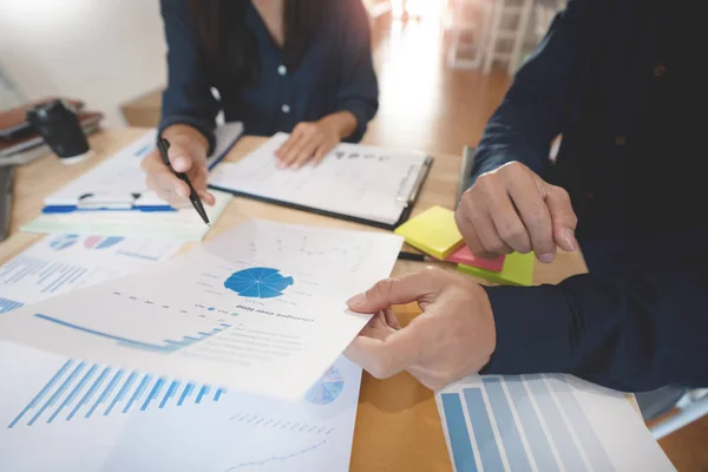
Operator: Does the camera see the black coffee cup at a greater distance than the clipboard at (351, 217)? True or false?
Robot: True.
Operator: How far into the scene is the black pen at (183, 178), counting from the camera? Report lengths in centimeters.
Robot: ~48.5 centimeters.
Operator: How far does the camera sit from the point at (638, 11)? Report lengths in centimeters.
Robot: ~52.8 centimeters.
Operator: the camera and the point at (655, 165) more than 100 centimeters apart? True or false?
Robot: False.
